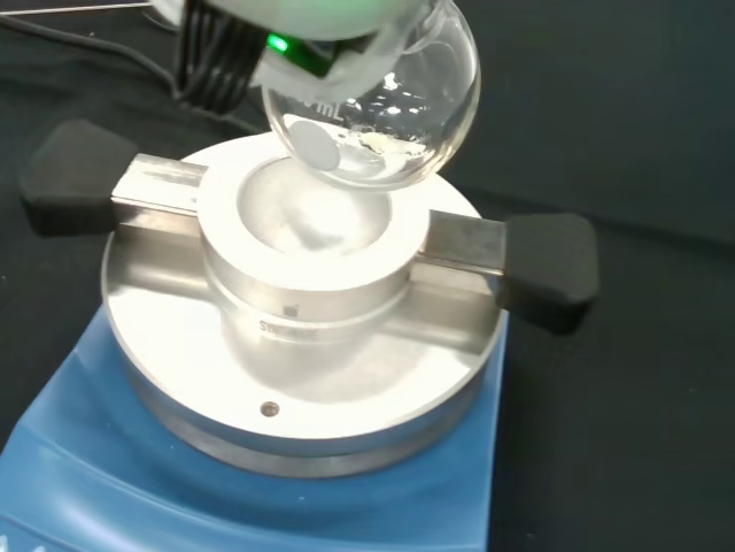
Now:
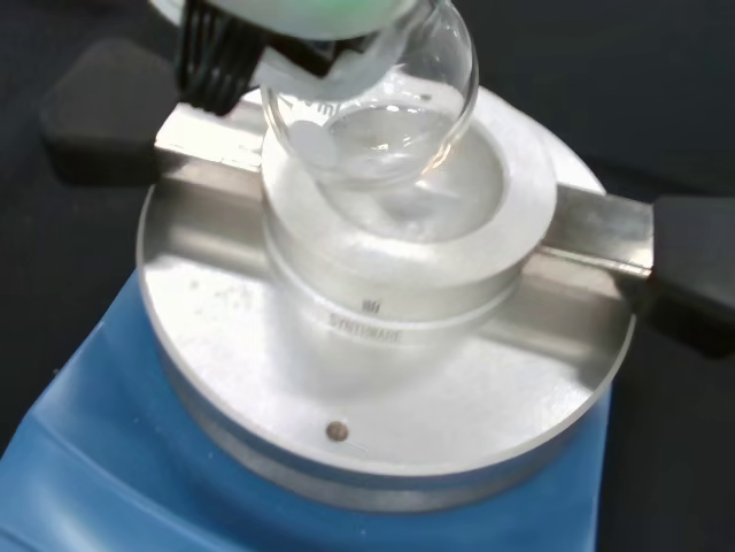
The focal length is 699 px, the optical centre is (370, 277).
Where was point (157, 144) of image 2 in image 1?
[114, 198]
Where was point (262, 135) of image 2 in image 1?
[197, 187]
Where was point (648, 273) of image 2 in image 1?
[501, 272]
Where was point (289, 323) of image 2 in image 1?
[229, 332]
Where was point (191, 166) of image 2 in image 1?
[142, 214]
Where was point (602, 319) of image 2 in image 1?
[478, 312]
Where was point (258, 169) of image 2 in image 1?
[196, 213]
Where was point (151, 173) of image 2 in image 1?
[110, 222]
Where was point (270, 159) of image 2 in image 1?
[204, 205]
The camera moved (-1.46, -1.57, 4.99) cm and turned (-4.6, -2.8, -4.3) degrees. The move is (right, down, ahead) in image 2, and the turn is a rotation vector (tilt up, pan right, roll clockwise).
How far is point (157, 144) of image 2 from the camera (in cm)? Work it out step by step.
Match in image 1: (114, 198)
Lens distortion: small
With the camera's turn undone = (114, 198) rotated by (4.6, 2.8, 4.3) degrees = (158, 125)
Parallax in y = 125 - 144 = -19 px
Pixels from centre = 125 - 277 = -152 px
Depth = (focal length × move down - pixels from centre × move ahead) / parallax = (699 × (-1.57) - (-152) × 4.99) / (-19) = (-1097.43 - (-758.48)) / (-19) = -338.95 / (-19) = 17.8 cm
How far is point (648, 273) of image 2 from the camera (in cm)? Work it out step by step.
Match in image 1: (501, 272)
Lens distortion: small
With the camera's turn undone = (501, 272) rotated by (4.6, 2.8, 4.3) degrees = (539, 227)
Parallax in x = 539 - 648 = -109 px
Pixels from centre = 539 - 370 = 169 px
Depth = (focal length × move right - pixels from centre × move ahead) / parallax = (699 × (-1.46) - 169 × 4.99) / (-109) = (-1020.54 - 843.31) / (-109) = -1863.85 / (-109) = 17.1 cm
